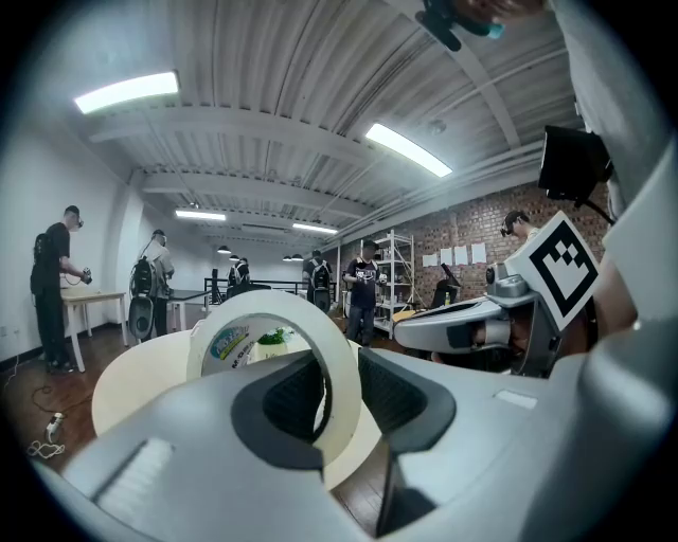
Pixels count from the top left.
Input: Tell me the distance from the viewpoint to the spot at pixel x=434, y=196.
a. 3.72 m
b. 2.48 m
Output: b
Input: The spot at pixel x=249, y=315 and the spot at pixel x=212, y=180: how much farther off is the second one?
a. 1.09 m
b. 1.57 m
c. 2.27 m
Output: c
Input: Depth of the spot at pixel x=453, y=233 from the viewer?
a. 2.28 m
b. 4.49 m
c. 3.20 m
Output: a
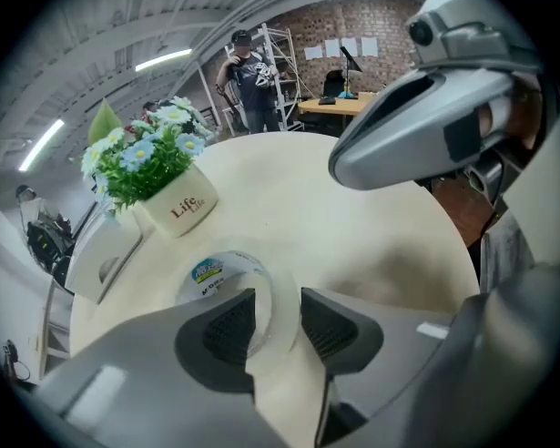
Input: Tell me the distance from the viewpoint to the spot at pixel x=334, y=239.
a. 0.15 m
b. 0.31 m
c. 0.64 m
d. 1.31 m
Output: a
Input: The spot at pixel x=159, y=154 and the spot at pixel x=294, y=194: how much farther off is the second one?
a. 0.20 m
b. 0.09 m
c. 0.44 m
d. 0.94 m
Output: b
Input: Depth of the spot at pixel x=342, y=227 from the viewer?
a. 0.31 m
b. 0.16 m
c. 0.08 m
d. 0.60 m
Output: b
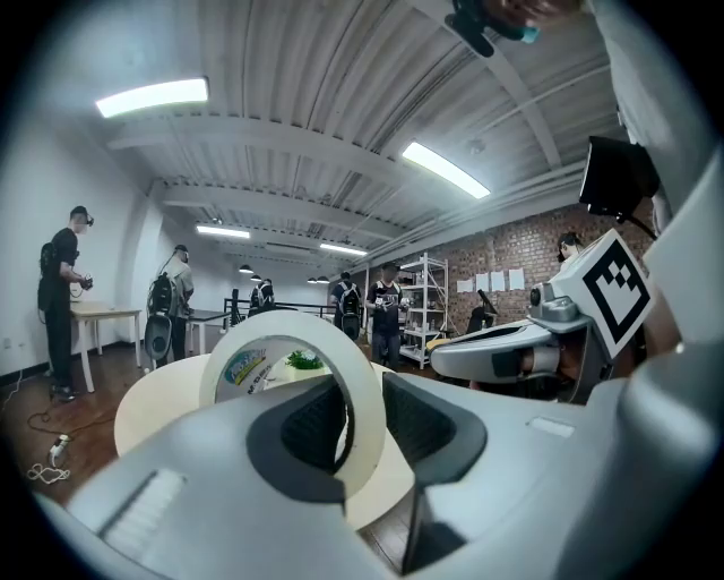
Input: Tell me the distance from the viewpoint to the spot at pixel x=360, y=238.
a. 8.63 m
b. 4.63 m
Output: b
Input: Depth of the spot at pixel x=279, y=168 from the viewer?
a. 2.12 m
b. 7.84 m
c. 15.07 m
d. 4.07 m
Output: a
